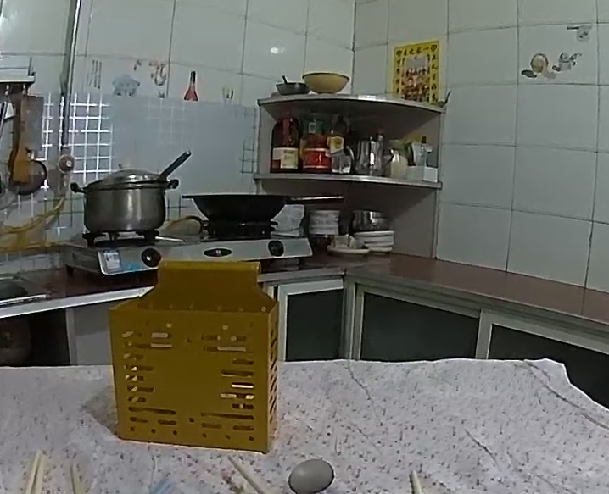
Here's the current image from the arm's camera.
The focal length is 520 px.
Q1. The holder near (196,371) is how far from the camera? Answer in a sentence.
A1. The estimated depth of the holder near (196,371) from the camera is 45 cm.

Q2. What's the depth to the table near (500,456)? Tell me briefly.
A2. The table near (500,456) is at a depth of 44 cm.

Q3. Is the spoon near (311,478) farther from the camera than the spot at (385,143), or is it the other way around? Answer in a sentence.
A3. Comparing the spoon near (311,478) with the spot at (385,143), the object at greater depth is the spot at (385,143).

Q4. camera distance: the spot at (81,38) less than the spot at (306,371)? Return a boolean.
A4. false

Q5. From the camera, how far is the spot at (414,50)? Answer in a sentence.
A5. In camera coordinates, the spot at (414,50) has a depth of 219 cm.

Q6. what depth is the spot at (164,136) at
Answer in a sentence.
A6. The spot at (164,136) has a depth from the camera of 188 cm.

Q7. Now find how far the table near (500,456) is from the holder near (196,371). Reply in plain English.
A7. Straight-line distance, the holder near (196,371) to the table near (500,456): 29 cm.

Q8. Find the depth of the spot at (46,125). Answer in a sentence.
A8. From where the picture was taken, the spot at (46,125) is about 157 cm away.

